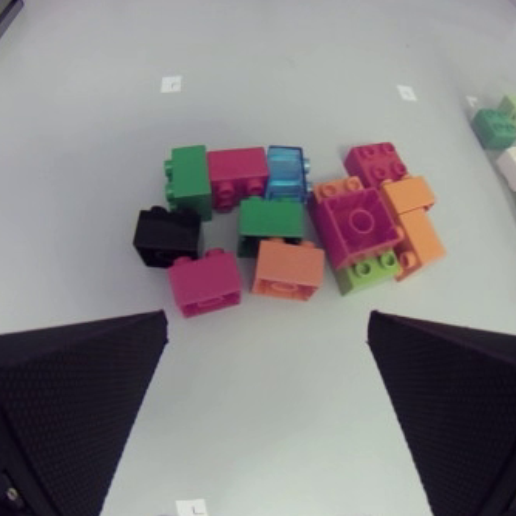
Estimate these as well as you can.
Verify: width of the magenta brick @ (x=204, y=278) > 62mm? Write 1 for yes and 0 for no.
Answer:
0
For my lab report, what is the width of the adjacent orange brick @ (x=291, y=263)? I need it in millimeters.
Answer:
31
Tell me how far into the scene the green brick @ (x=187, y=178) sits, measured from the camera. I need it in millimeters.
Answer:
176
Please estimate how far the magenta brick @ (x=204, y=278) lies from the adjacent orange brick @ (x=291, y=263). I need it in millimeters.
Answer:
41
